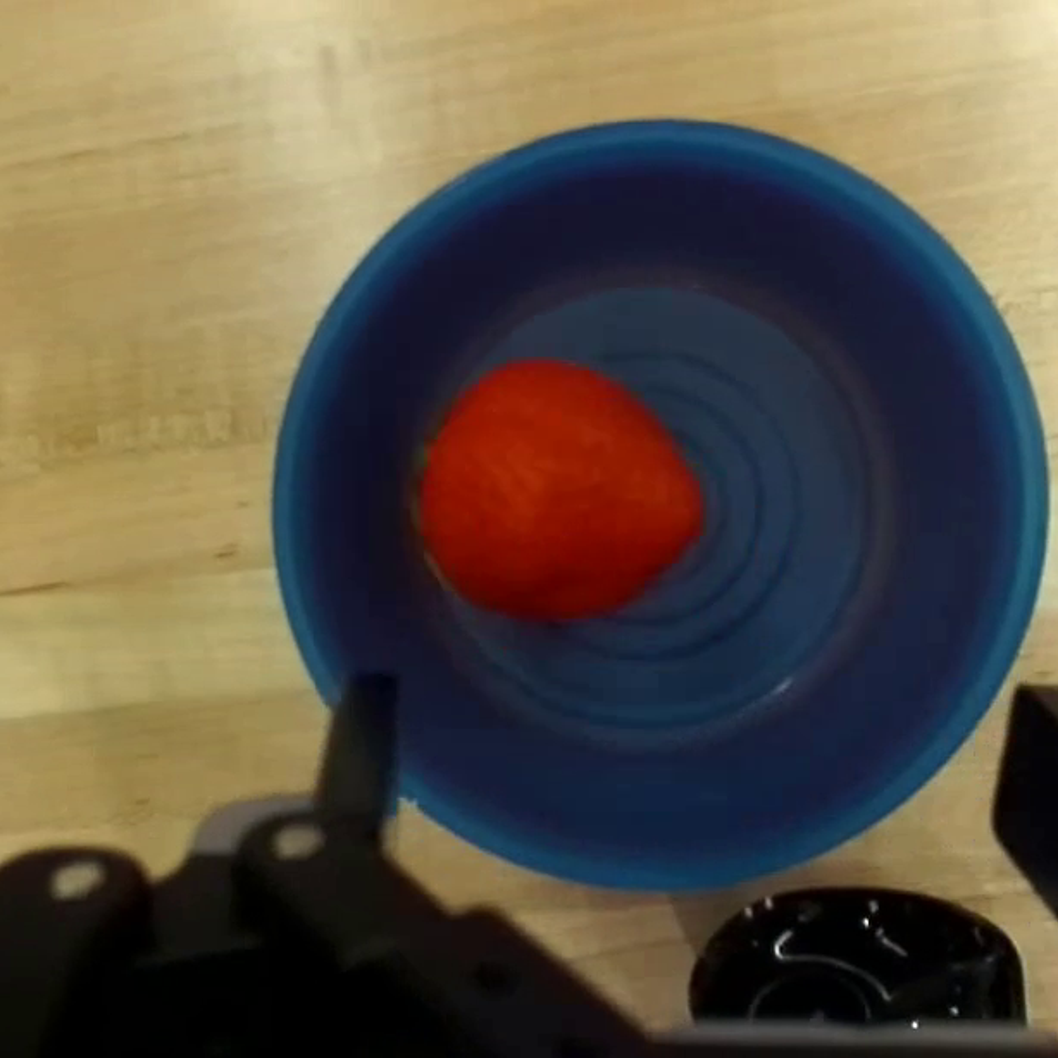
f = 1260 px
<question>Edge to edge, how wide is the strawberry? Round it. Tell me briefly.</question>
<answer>Roughly 5 cm.</answer>
